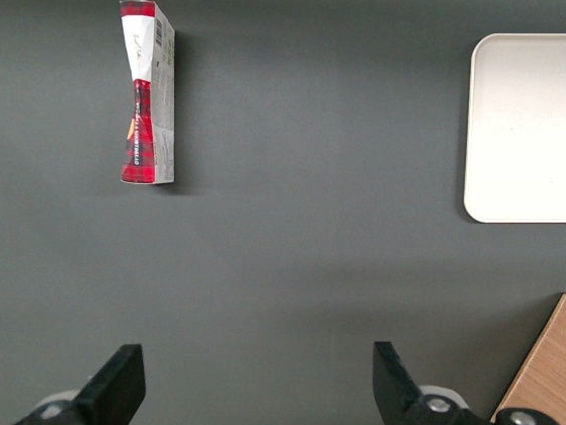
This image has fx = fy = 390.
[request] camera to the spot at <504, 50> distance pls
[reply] 554 millimeters.
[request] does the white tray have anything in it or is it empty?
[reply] the white tray looks empty in the part that's visible.
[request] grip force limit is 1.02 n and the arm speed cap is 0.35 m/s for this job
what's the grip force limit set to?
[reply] the grip force limit is 1.02 n.
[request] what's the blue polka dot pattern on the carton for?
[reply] it's red and black plaid, not blue polka dots.
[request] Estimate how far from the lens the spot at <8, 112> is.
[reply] 566 millimeters.
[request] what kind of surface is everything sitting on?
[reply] it's all on a plain, dark grey surface.
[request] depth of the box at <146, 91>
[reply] 465 millimeters.
